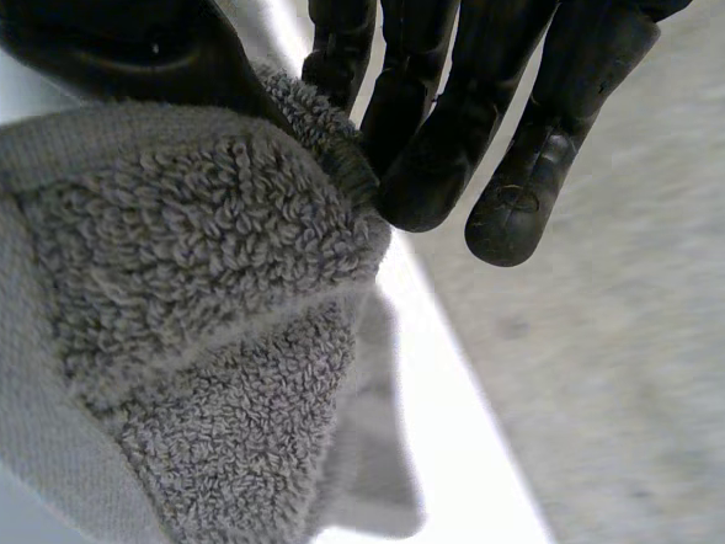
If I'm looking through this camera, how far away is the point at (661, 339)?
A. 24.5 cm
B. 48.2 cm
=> B.
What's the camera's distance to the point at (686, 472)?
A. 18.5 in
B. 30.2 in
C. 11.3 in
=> A.
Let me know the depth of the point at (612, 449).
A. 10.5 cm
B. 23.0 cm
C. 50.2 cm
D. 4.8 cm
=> C.
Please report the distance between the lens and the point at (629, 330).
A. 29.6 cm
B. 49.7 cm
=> B.
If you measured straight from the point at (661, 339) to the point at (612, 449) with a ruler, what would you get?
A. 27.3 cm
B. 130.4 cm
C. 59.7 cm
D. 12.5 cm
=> D.
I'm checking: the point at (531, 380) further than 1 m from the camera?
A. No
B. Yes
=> A.
